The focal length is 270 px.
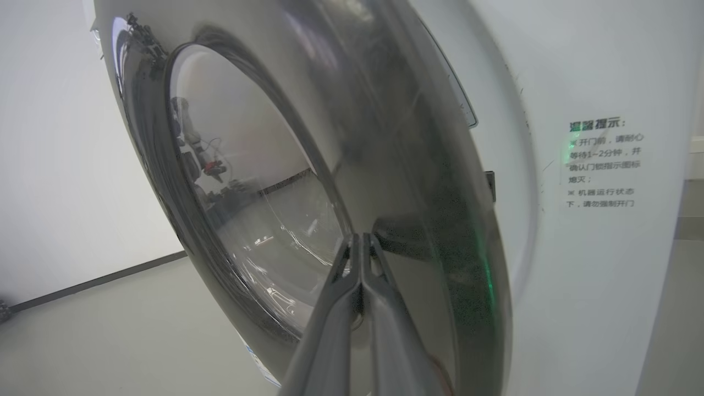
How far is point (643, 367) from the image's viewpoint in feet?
0.540

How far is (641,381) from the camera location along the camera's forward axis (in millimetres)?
173

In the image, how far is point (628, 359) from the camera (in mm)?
166
